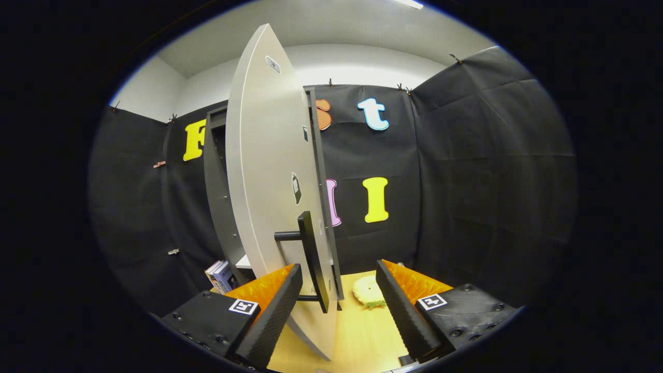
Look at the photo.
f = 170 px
What is the depth value of the pale yellow fluffy shoe near 366,294? (Unit: inches) Roughly is fine.
Answer:
~22 in.
How far away does the shoe cabinet near 216,176 sit from the point where this was shot? (Unit: inches) Roughly is fine.
Answer:
~19 in.
Depth of the point at 392,171 from the viewer? (Unit: inches) Roughly is fine.
Answer:
~39 in.
Compute the depth of the point at 421,284 in camera coordinates. (Unit: inches) Roughly is fine.
Answer:
~4 in.
Please tell me the depth of the point at 402,238 as seen from the camera. (Unit: inches) Roughly is fine.
Answer:
~41 in.
Between the point at 259,292 and the point at 223,114, which is further from where the shot was taken?
Answer:
The point at 223,114.
Taking depth into account, what's the distance between the shoe cabinet near 216,176 and the pale yellow fluffy shoe near 366,294? (Unit: inches) Roughly is fine.
Answer:
~30 in.
For the point at 445,86 and the point at 420,257, whose distance to the camera is larger?
Answer:
The point at 420,257.
